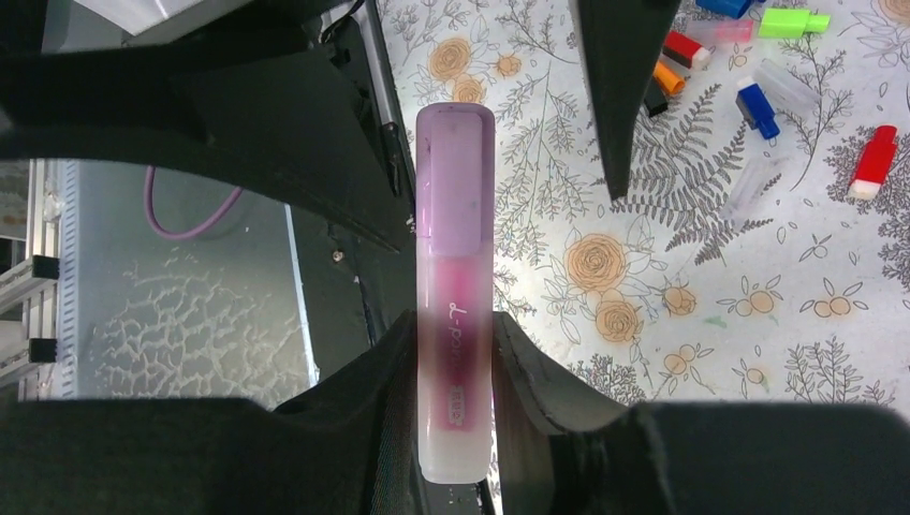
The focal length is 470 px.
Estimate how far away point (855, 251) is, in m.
0.254
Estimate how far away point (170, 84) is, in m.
0.092
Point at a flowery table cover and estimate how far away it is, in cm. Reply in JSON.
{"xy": [684, 308], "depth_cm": 28.5}
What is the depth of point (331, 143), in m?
0.139
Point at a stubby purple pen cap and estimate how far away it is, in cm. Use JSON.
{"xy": [456, 158], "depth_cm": 13.3}
